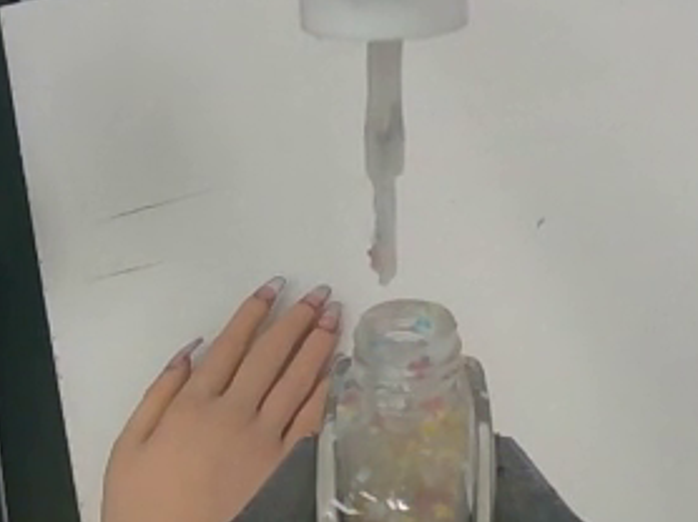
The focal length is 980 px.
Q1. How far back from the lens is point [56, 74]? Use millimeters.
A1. 638 mm.

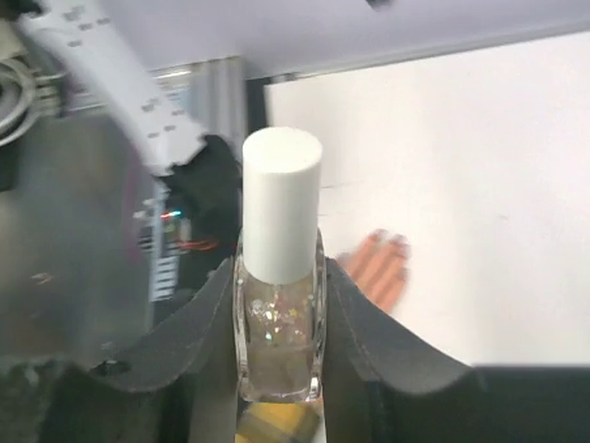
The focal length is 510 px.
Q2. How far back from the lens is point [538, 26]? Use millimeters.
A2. 834 mm.

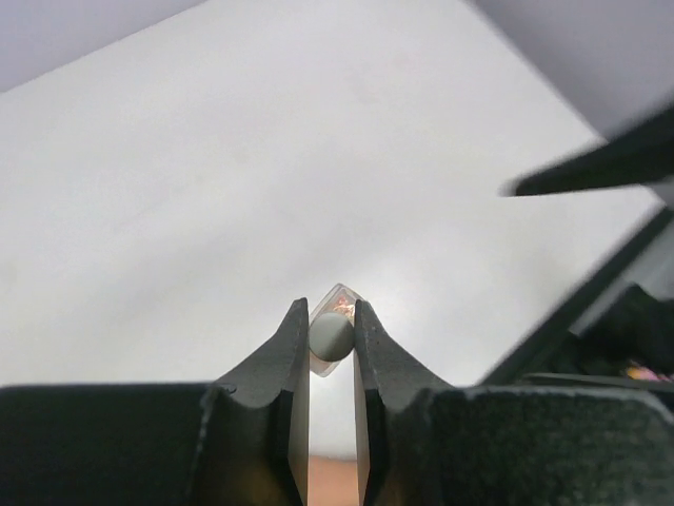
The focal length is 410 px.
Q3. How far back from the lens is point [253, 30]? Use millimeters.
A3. 650 mm.

